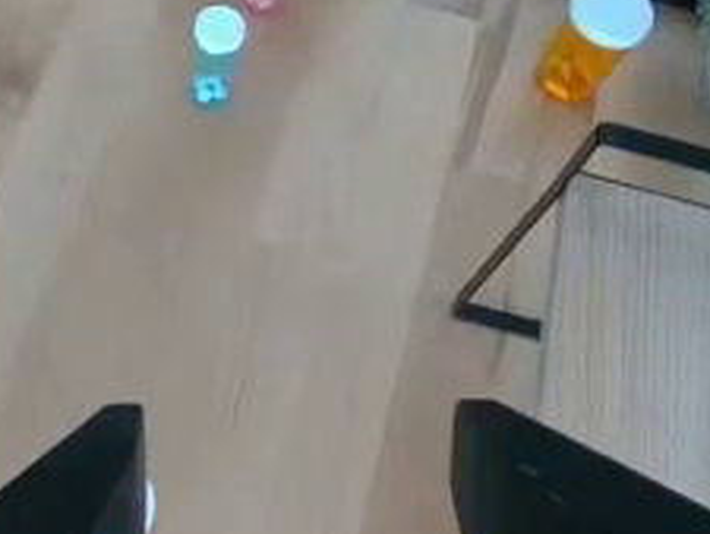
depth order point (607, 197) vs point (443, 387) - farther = point (443, 387)
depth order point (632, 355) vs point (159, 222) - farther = point (159, 222)
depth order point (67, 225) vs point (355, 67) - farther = point (355, 67)
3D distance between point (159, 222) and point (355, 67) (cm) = 15.8
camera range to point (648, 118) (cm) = 64.9
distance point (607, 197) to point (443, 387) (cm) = 15.4
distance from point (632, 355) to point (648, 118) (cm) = 28.2
